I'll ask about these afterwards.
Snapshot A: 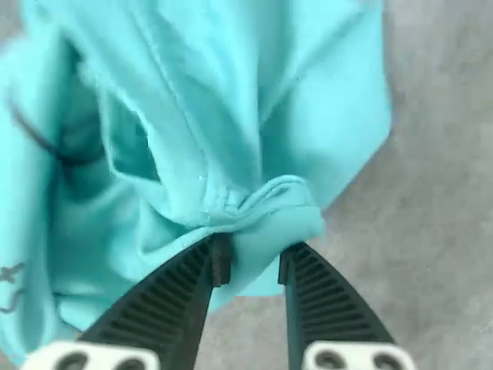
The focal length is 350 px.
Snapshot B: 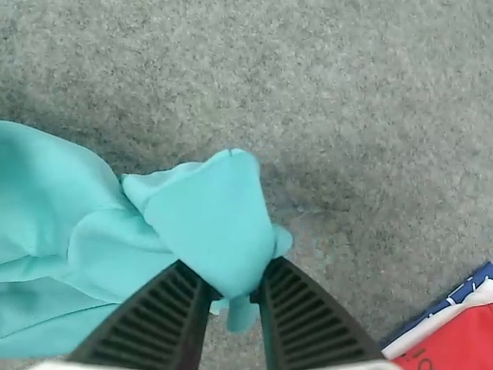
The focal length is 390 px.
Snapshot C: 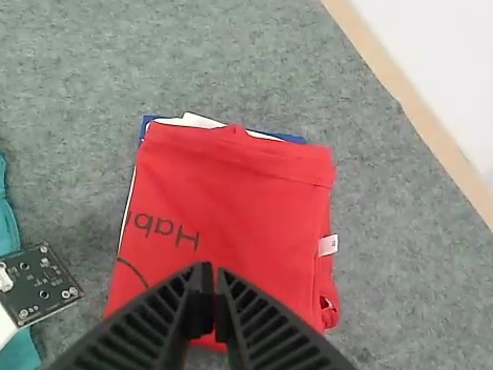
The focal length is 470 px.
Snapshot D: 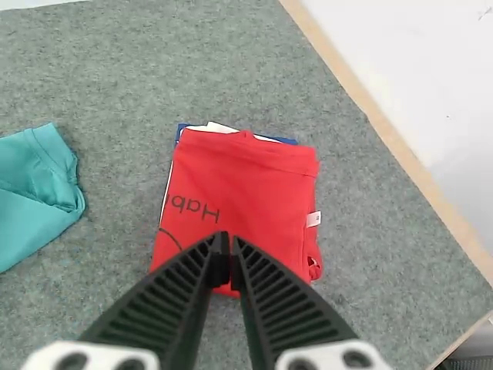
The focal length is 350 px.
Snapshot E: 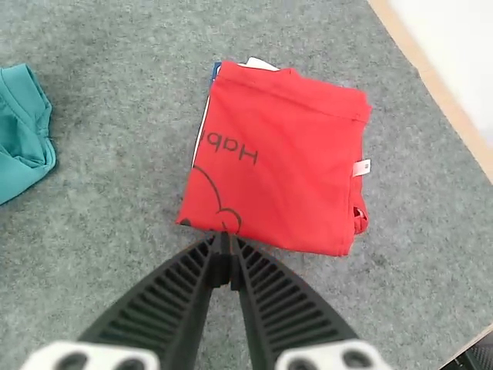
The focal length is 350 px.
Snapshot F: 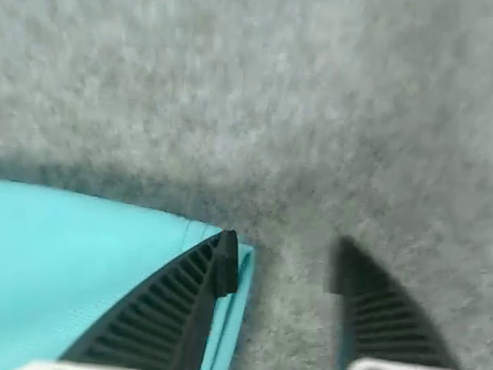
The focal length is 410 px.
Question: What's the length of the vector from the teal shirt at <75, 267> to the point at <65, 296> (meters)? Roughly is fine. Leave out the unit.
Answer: 0.01

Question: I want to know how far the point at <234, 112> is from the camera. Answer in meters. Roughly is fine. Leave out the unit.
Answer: 0.19

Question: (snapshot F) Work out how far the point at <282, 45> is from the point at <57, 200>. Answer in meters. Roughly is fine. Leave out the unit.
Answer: 0.12

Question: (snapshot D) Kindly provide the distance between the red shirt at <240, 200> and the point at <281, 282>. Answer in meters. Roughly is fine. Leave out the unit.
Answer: 0.25

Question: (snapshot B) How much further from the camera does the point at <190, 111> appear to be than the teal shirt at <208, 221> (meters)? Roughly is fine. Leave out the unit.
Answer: 0.16

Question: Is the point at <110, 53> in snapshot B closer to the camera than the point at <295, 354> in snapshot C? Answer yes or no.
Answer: No

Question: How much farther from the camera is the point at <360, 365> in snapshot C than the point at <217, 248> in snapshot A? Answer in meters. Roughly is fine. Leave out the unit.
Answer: 0.25

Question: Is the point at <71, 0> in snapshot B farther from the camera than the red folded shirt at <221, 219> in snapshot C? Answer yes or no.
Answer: No

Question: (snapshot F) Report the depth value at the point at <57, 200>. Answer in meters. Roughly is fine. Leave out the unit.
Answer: 0.16

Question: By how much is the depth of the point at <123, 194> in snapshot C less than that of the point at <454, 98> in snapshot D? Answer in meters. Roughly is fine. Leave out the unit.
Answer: 0.06

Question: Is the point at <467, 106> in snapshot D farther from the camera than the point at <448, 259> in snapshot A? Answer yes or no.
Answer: Yes

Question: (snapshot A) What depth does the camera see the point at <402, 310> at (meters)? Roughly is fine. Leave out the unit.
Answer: 0.19

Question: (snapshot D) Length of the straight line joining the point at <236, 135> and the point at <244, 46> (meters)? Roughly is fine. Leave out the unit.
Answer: 0.21

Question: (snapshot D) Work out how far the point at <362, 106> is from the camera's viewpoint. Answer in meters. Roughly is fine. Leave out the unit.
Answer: 0.53

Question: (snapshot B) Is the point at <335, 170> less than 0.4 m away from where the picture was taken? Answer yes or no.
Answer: Yes

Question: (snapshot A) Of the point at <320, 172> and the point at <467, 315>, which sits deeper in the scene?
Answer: point at <467, 315>

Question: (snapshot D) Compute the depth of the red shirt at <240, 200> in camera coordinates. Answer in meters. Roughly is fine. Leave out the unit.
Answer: 0.35

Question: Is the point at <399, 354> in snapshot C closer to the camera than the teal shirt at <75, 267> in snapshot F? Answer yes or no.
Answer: No

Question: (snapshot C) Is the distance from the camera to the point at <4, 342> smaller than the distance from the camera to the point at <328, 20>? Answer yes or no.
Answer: Yes

